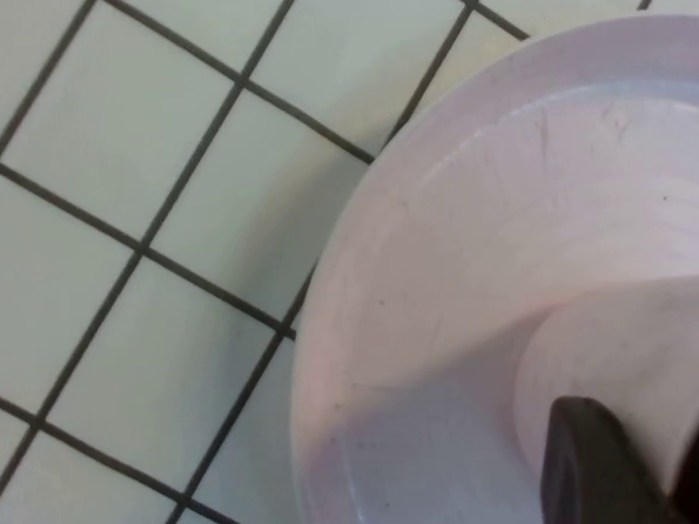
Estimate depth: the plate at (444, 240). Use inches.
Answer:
Somewhere near 7.1 inches.
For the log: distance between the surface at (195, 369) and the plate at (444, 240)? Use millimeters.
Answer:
It's about 70 millimeters.
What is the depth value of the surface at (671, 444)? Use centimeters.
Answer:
10.5 centimeters from the camera.
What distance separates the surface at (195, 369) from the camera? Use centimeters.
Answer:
The surface at (195, 369) sits about 17.9 centimeters away.
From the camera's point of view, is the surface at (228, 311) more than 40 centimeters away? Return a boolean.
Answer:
False
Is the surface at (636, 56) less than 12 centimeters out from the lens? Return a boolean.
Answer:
False
